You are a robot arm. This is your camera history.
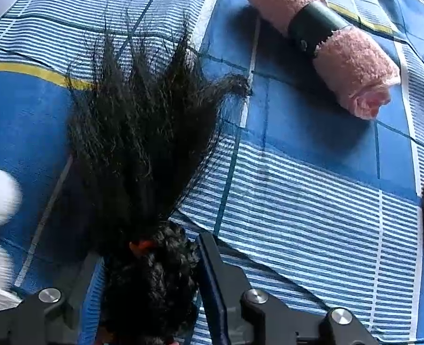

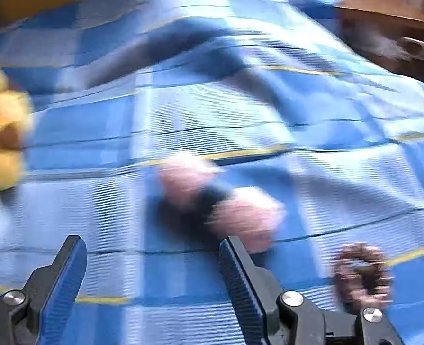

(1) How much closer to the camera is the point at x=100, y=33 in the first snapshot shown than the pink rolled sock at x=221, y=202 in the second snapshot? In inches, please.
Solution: 3.8 inches
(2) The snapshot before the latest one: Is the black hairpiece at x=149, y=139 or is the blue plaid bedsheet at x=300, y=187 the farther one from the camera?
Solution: the blue plaid bedsheet
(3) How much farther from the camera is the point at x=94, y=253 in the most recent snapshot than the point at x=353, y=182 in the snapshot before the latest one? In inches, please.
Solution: 3.7 inches
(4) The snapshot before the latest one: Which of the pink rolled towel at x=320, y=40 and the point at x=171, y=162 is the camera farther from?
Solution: the pink rolled towel at x=320, y=40
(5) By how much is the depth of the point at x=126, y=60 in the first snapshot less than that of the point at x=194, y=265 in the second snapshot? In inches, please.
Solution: 3.8 inches
